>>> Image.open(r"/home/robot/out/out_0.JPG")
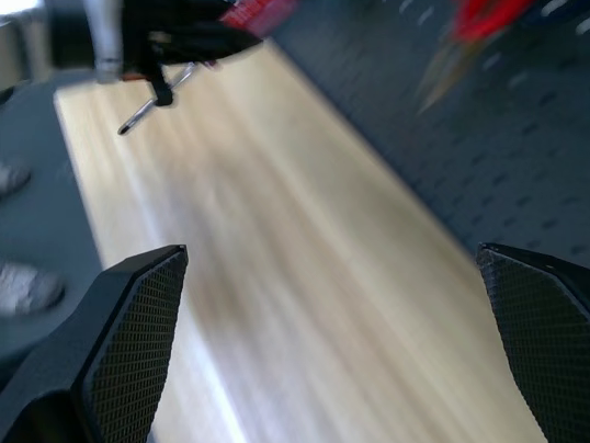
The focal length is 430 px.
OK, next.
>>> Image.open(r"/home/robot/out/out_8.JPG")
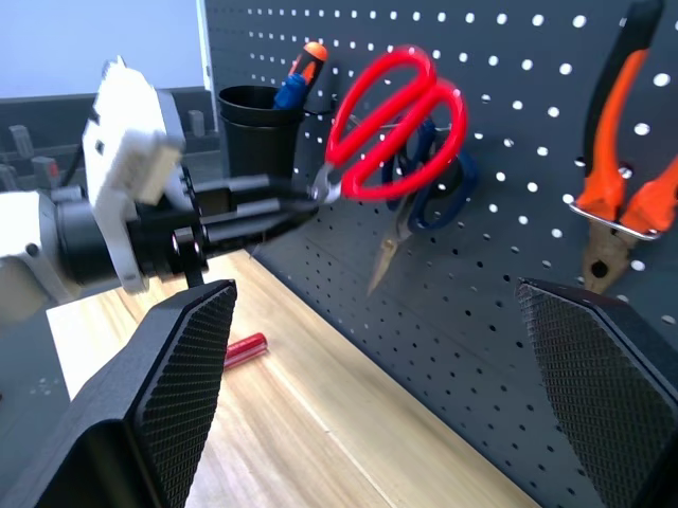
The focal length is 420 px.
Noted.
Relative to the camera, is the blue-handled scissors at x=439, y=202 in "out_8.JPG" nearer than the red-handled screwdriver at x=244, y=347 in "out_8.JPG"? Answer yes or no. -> yes
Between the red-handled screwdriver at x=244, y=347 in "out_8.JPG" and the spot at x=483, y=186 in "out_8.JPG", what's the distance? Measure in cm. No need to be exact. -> 31 centimeters
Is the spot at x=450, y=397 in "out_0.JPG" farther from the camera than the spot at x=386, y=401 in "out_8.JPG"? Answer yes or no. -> no
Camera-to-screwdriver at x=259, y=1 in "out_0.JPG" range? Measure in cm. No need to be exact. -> 30 centimeters
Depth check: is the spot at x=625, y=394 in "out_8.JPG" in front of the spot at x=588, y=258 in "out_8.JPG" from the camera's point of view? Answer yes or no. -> yes
